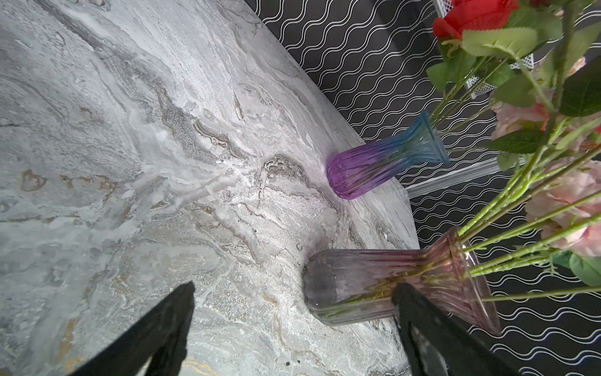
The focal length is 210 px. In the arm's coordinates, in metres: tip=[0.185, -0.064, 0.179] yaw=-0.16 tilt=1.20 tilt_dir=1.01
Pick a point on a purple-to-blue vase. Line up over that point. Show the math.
Purple-to-blue vase: at (373, 166)
Going straight down, the gripper lands at: (166, 308)
Offset right in the picture ≈ 0.292 m
Offset up in the picture ≈ 0.245 m
Picture right, in the arm's axes = (cos(yaw), sin(yaw)) = (cos(-0.16), sin(-0.16)) = (0.987, -0.159)
Picture up, in the arm's axes = (-sin(yaw), cos(yaw)) = (0.159, 0.987)
Move = offset right × picture right + offset up × picture up = 0.292 × (0.987, -0.159) + 0.245 × (0.159, 0.987) = (0.327, 0.195) m
Target = tip + move = (0.185, -0.064) + (0.327, 0.195) = (0.512, 0.131) m
Distance to move = √(0.327² + 0.195²) = 0.381 m
Lined up before the move (within 0.02 m)? 0.381 ≥ 0.02, so no
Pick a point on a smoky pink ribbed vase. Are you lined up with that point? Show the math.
Smoky pink ribbed vase: at (373, 283)
Going straight down, the gripper lands at: (166, 308)
Offset right in the picture ≈ 0.196 m
Offset up in the picture ≈ 0.028 m
Picture right, in the arm's axes = (cos(yaw), sin(yaw)) = (cos(-0.16), sin(-0.16)) = (0.987, -0.159)
Picture up, in the arm's axes = (-sin(yaw), cos(yaw)) = (0.159, 0.987)
Move = offset right × picture right + offset up × picture up = 0.196 × (0.987, -0.159) + 0.028 × (0.159, 0.987) = (0.198, -0.004) m
Target = tip + move = (0.185, -0.064) + (0.198, -0.004) = (0.383, -0.068) m
Distance to move = √(0.198² + (-0.004)²) = 0.198 m
Lined up (within 0.02 m)? 0.198 ≥ 0.02, so no
